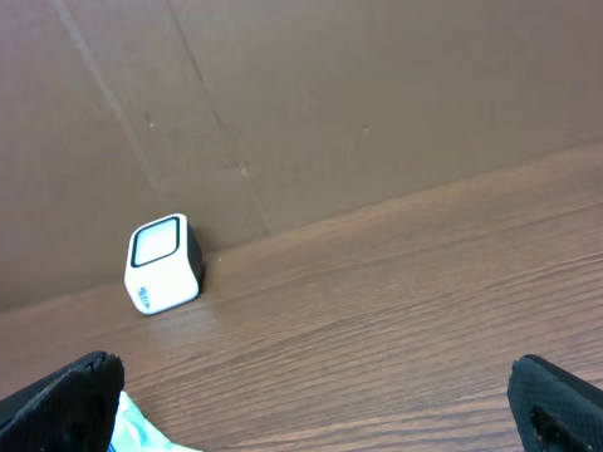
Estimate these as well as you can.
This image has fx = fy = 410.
> From the camera, how far is the spot at (x=24, y=284)?
76.7 cm.
> Distance from camera: which is greater, the spot at (x=300, y=306) or the spot at (x=366, y=151)?
The spot at (x=366, y=151).
> what depth is the spot at (x=74, y=427) at
8.1 cm.
> Which is closer: the spot at (x=505, y=354), the spot at (x=583, y=251)?
The spot at (x=505, y=354).
> Find the distance between the spot at (x=400, y=226) and the camera.
53.7 cm.
